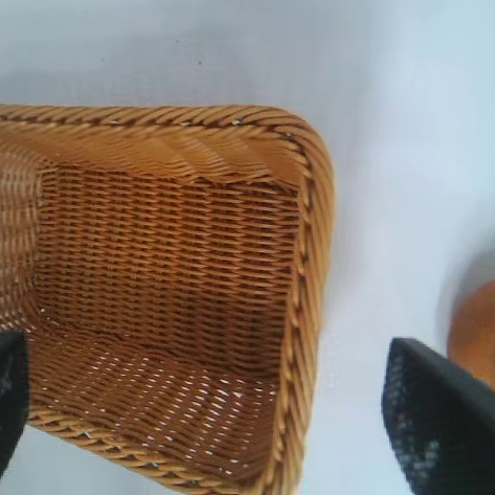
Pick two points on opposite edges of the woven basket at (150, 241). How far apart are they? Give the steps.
Real size: about 18.3 cm
Edges: (112, 459), (131, 108)
Size in the image = sqrt((131 - 112)^2 + (459 - 108)^2) = 352 px
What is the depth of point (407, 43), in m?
0.281
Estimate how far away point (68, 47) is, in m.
0.385
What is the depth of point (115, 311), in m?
0.374
